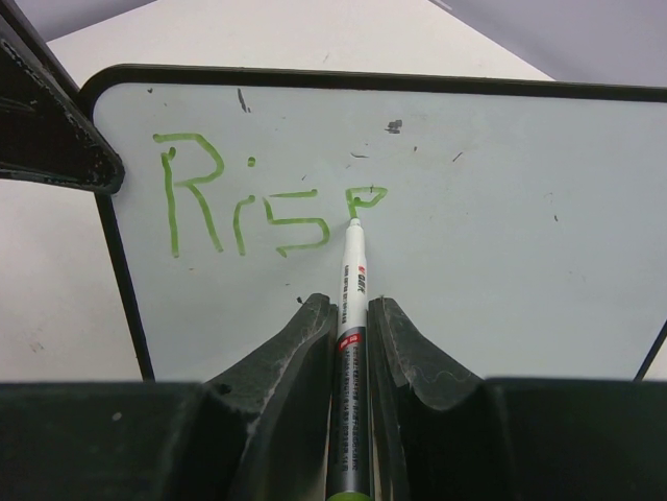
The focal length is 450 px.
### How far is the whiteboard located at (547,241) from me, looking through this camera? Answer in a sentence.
The z-distance from the camera to the whiteboard located at (547,241) is 21.1 cm.

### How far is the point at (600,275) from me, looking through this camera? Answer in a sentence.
The z-distance from the camera to the point at (600,275) is 22.5 cm.

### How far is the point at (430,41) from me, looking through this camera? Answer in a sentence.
The z-distance from the camera to the point at (430,41) is 53.2 cm.

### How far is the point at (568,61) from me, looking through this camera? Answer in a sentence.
The z-distance from the camera to the point at (568,61) is 52.3 cm.

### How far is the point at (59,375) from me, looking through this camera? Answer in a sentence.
The z-distance from the camera to the point at (59,375) is 30.3 cm.

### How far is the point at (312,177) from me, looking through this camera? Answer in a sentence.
The z-distance from the camera to the point at (312,177) is 18.4 cm.

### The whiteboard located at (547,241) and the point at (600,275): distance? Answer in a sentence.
The direct distance between the whiteboard located at (547,241) and the point at (600,275) works out to 4.1 cm.

